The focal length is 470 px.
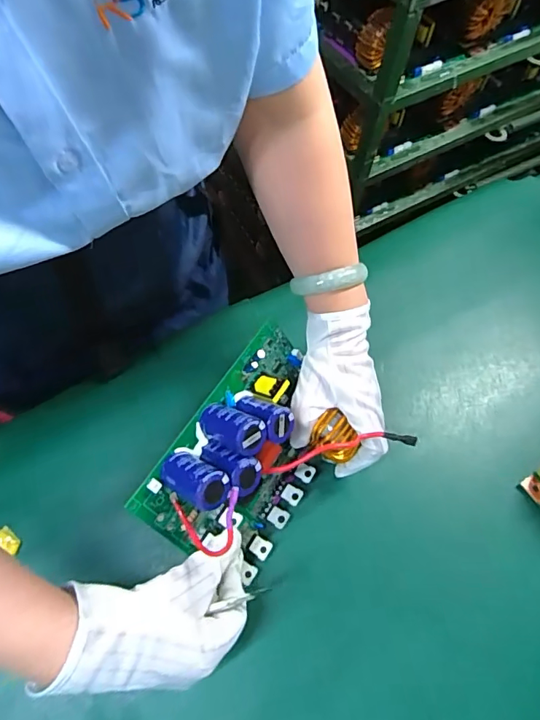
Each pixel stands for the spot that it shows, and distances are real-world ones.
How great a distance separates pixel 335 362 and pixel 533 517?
24.6 centimetres

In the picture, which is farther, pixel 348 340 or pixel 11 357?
pixel 11 357

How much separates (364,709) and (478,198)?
0.571 metres

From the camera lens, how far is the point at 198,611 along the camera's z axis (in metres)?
0.342

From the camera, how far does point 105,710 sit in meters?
0.390

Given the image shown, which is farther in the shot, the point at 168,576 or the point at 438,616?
the point at 438,616

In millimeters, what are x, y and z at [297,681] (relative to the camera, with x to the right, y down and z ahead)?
(23, 272, 423)

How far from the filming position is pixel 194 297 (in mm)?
632

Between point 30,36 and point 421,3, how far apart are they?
398 millimetres

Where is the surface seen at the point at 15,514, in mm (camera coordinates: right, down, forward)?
(-243, 147, 454)

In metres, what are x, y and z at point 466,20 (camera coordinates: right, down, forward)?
(0.241, -0.417, 0.566)

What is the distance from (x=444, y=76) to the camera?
56.9 centimetres

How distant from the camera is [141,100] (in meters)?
0.254

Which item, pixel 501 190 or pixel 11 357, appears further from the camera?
pixel 501 190

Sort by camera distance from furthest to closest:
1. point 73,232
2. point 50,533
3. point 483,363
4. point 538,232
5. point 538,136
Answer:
point 538,136 > point 538,232 > point 483,363 > point 50,533 > point 73,232

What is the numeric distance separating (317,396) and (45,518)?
0.295 metres

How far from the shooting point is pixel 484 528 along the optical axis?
0.470 m

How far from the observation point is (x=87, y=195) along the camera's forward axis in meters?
0.284

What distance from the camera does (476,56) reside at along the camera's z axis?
58.1 cm

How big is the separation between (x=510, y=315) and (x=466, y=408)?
0.136 meters

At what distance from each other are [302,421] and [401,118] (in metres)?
0.507

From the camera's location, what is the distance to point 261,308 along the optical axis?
1.793ft

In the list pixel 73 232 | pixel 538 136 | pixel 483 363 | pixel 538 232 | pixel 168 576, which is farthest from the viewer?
pixel 538 136
